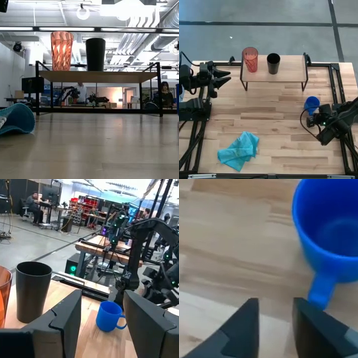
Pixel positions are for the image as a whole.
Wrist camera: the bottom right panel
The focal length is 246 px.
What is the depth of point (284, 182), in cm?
30.1
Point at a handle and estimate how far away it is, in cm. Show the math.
Pixel: (319, 289)
Opposite edges: (311, 286), (332, 293)
Size in pixels = √((332 - 311)² + (293 - 286)²) = 22 px
Physical size ≈ 1.6 cm
Distance = focal length · physical size / size in pixels = 246 · 1.6 / 22 = 17.9 cm
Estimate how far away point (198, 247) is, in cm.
30.5
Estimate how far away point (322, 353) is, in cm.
7.0
